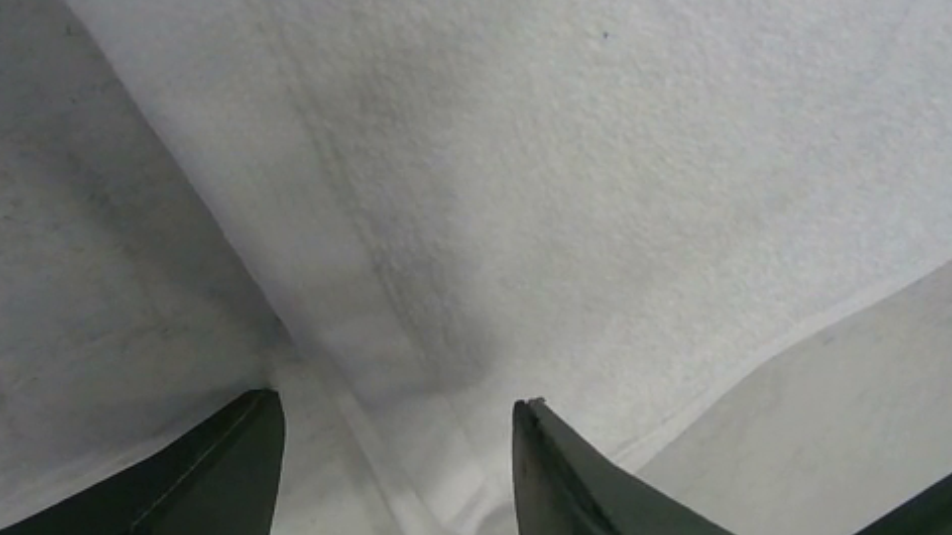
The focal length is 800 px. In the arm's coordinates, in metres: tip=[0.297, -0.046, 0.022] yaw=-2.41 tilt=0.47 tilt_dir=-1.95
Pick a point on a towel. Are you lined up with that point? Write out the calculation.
Towel: pixel (573, 120)
Where the gripper would land: (377, 385)
Error right in the image ≈ 0.039 m
Error up in the image ≈ 0.048 m
Image right, in the arm's axes = (cos(yaw), sin(yaw)) = (cos(-2.41), sin(-2.41)) = (-0.744, -0.668)
Image up, in the arm's axes = (-sin(yaw), cos(yaw)) = (0.668, -0.744)
Move = error right × image right + error up × image up = 0.039 × (-0.744, -0.668) + 0.048 × (0.668, -0.744) = (0.003, -0.062) m
New position = tip + move = (0.297, -0.046) + (0.003, -0.062) = (0.300, -0.108) m
Distance to move = √(0.003² + (-0.062)²) = 0.062 m
Lined up (within 0.02 m)? 0.062 ≥ 0.02, so no
